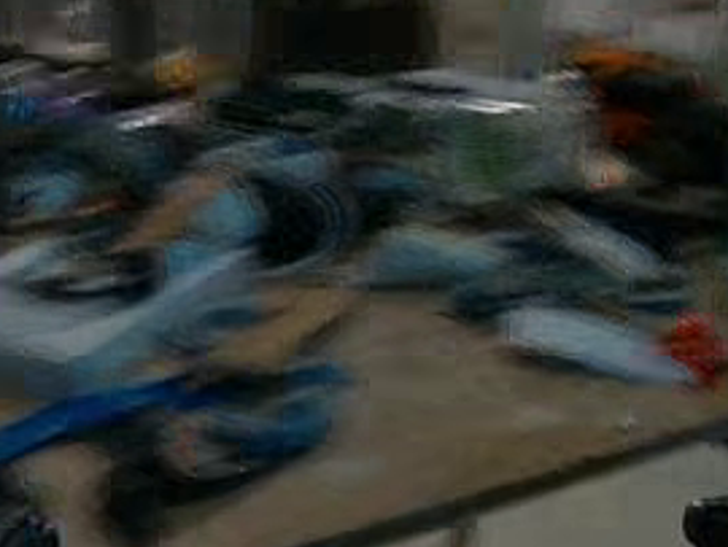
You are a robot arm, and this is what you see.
Question: Find the depth of point (79, 165).
Answer: 30 inches.

Question: Which has the larger depth value, point (500, 114) or point (324, 233)?
Answer: Point (500, 114).

Question: By how much does the camera's distance to point (586, 359) exceed its distance to point (443, 432)?
Answer: 3 inches.

Question: Estimate how far point (500, 114) lies from point (502, 427) in the physical scene.
Answer: 14 inches.

Question: How much distance separates the camera from point (502, 427)?
Answer: 19 inches.

